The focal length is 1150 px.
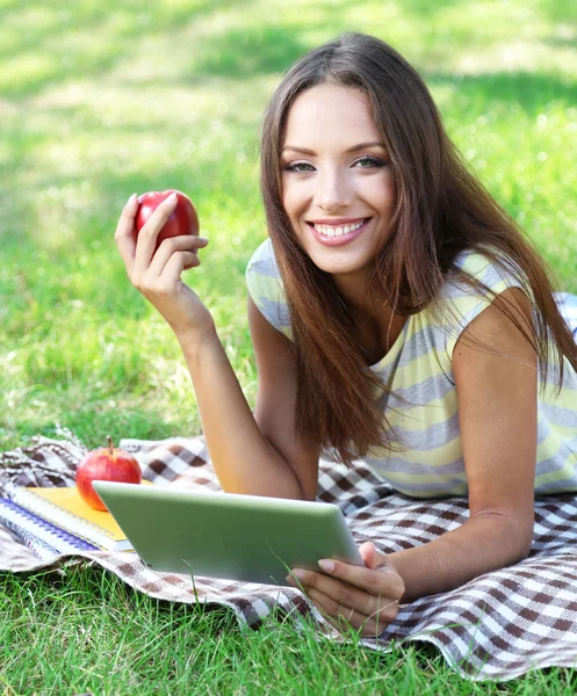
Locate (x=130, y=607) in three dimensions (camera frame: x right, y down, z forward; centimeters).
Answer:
(-37, 61, 270)

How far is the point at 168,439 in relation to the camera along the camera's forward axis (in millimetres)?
3938

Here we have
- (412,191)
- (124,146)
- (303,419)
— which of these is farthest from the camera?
(124,146)

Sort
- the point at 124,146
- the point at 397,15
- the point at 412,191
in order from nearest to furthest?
1. the point at 412,191
2. the point at 124,146
3. the point at 397,15

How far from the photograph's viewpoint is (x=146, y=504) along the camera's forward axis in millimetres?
2336

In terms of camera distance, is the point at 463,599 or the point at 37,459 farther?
the point at 37,459

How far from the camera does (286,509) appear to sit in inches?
84.0

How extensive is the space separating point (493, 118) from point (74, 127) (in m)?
3.45

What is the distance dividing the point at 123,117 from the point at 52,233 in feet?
10.1

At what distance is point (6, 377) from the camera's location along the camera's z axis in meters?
4.44

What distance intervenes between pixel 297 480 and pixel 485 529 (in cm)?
69

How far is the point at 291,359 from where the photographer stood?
124 inches

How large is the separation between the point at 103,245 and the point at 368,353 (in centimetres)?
327

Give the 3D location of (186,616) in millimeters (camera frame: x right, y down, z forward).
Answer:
(-226, 595, 2537)

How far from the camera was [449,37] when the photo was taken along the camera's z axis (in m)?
10.7

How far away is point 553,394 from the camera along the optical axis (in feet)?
10.2

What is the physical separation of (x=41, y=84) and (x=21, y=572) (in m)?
8.42

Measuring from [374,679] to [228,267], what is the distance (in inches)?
134

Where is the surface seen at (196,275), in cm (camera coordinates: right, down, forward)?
(-43, -34, 537)

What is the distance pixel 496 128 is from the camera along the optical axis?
707 cm

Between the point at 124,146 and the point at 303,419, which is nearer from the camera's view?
the point at 303,419

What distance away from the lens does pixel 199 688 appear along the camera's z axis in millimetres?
2289
